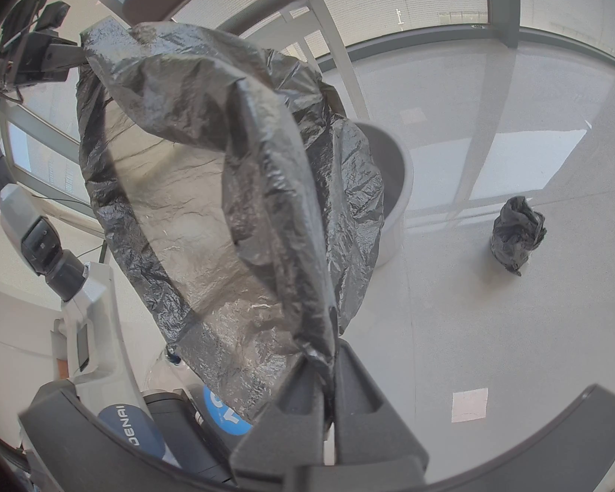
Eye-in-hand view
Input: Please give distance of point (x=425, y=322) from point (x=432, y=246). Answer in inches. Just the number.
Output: 6.3
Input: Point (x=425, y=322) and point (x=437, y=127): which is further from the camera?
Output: point (x=437, y=127)
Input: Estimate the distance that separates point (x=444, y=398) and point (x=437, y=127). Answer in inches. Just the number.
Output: 26.8
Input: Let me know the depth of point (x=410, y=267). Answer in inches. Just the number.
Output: 14.9
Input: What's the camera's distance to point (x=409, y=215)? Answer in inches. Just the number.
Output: 16.0
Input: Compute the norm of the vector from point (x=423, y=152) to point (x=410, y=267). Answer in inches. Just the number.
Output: 12.4
